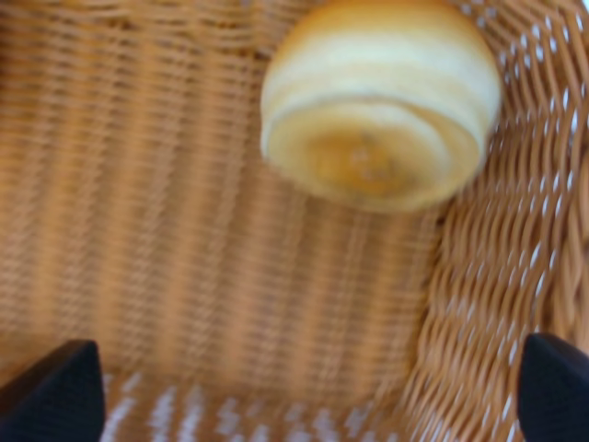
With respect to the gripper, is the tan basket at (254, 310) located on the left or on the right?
The tan basket at (254, 310)? left.

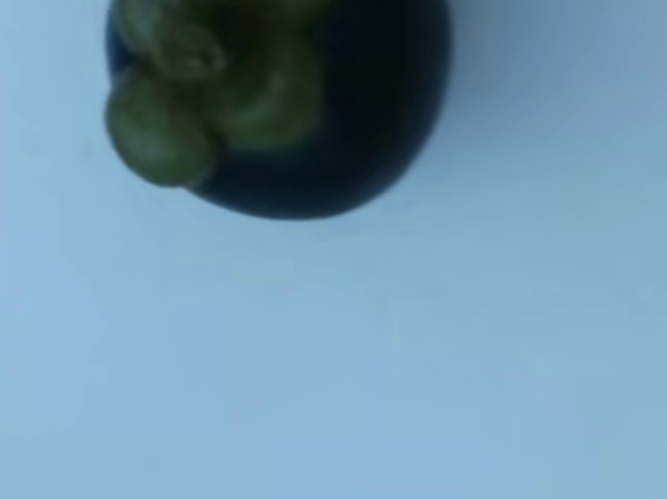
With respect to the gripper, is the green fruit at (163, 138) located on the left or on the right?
The green fruit at (163, 138)? left.

